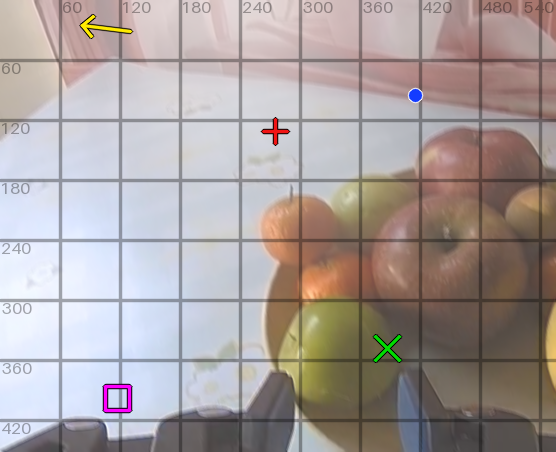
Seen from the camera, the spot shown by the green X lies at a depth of 23.0 centimeters.
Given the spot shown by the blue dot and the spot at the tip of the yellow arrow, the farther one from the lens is the spot at the tip of the yellow arrow.
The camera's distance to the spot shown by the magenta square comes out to 28.5 centimeters.
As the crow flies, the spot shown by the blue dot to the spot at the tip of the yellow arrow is 45.2 centimeters.
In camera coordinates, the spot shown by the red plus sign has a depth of 44.6 centimeters.
